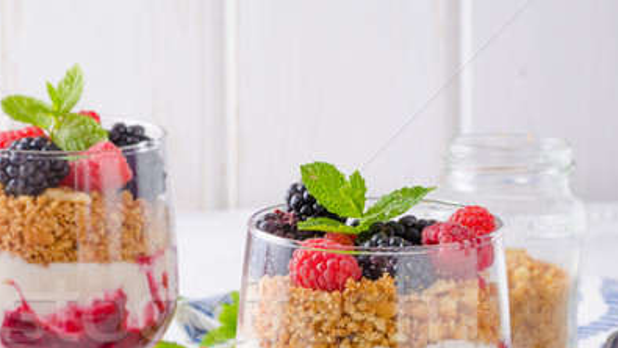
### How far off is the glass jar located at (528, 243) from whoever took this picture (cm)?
80.1cm

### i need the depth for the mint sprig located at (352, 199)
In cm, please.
61.8cm

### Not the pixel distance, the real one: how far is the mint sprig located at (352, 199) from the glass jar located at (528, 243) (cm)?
20.0cm

